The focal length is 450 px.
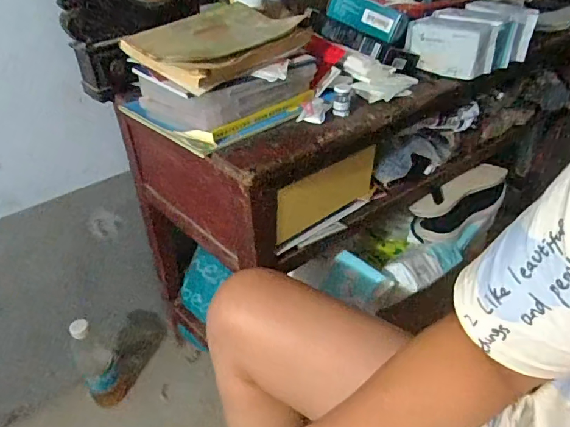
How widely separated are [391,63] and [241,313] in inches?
17.97

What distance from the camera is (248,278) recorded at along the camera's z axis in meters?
0.527

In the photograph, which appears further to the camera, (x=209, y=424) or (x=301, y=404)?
(x=209, y=424)

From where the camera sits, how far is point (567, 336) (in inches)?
11.32

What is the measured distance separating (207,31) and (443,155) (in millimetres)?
481

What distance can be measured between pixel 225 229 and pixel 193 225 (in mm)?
99

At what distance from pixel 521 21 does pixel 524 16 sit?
1.2 cm

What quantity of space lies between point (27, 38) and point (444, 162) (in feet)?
2.308

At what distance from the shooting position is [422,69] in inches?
28.57

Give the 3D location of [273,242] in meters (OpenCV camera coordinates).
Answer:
(-0.016, 0.039, 0.594)

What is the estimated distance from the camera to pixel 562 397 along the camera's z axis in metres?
0.370

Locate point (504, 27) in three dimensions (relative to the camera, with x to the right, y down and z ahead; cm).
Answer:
(35.3, -30.0, 72.7)

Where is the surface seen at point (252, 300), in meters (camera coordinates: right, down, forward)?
(-0.037, 0.099, 0.511)

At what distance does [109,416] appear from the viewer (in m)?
0.869

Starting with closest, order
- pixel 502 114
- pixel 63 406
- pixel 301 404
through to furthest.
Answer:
pixel 301 404
pixel 63 406
pixel 502 114

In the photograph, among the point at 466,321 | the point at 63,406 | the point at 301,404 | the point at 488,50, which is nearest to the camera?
the point at 466,321

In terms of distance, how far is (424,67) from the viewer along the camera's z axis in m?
0.728

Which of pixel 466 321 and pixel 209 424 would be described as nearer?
pixel 466 321

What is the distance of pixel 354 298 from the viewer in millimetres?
701

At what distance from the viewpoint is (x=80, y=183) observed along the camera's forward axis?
790mm

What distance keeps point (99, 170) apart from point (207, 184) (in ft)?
0.991

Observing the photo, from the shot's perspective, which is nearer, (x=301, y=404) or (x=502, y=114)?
(x=301, y=404)

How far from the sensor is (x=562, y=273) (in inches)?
10.51
